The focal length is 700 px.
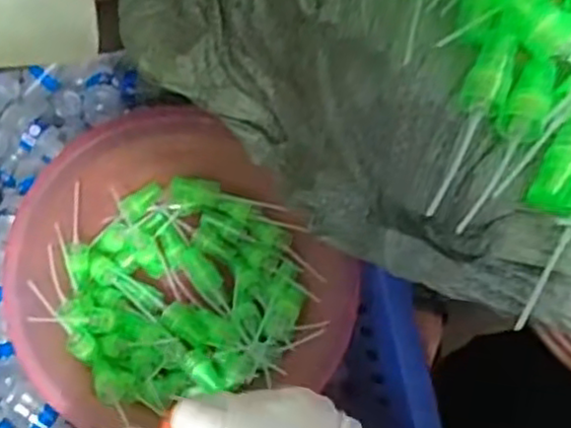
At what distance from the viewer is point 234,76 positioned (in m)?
0.37

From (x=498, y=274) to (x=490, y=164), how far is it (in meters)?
0.05

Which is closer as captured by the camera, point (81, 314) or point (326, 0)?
point (326, 0)

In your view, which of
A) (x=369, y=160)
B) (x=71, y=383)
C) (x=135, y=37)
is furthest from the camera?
(x=71, y=383)

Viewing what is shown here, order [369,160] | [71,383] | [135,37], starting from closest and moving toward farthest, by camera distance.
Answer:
1. [135,37]
2. [369,160]
3. [71,383]

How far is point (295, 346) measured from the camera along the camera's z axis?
1.601ft

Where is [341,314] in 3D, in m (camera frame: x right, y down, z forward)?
(0.035, 0.066, 0.466)

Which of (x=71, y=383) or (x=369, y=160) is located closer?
(x=369, y=160)

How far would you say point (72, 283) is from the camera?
1.631ft

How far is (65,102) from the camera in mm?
605

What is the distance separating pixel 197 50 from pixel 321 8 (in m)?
0.07

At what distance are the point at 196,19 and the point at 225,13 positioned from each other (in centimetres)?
1.5

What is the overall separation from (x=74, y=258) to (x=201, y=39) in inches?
8.33

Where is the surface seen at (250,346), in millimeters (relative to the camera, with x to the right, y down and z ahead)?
(-26, 95, 495)

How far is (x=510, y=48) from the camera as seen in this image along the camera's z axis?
0.33 meters

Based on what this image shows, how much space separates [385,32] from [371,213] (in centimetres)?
9.6

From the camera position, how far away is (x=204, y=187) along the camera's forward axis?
53.8cm

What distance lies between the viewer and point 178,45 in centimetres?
36.0

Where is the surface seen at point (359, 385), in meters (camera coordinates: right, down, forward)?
(0.051, 0.125, 0.513)

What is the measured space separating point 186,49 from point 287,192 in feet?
0.32

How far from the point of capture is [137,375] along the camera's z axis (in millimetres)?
483

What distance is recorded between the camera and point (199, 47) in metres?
0.36
